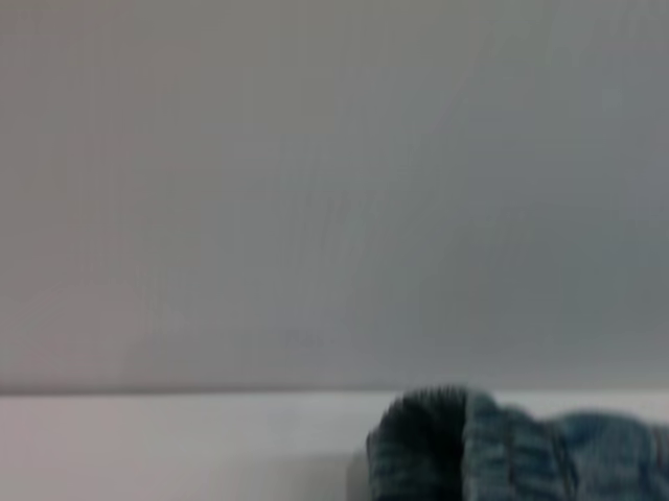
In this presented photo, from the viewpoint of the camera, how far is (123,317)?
1.010ft

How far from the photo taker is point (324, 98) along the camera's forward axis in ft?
0.828

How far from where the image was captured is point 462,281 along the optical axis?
0.306 metres

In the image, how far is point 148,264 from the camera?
0.955ft

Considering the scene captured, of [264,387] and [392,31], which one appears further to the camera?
[264,387]

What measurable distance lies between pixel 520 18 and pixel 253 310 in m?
0.171

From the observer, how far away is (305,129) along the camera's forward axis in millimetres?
259

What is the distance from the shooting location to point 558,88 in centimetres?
25.4

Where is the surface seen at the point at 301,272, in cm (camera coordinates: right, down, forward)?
(-1.2, 1.0, 29.5)

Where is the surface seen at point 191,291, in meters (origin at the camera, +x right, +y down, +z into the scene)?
(-0.064, 0.019, 0.301)

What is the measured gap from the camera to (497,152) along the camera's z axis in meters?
0.265

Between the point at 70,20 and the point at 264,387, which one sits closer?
the point at 70,20

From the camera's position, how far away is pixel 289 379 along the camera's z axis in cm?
33.3

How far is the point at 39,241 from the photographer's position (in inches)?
11.09

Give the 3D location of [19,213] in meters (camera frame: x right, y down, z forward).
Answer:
(-0.131, -0.016, 0.273)

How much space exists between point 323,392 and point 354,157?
0.450 feet

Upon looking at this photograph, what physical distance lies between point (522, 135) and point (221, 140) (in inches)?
4.84

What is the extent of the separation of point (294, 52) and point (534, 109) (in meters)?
0.099

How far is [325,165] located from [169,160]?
6.4cm

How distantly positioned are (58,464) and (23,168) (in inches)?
5.29
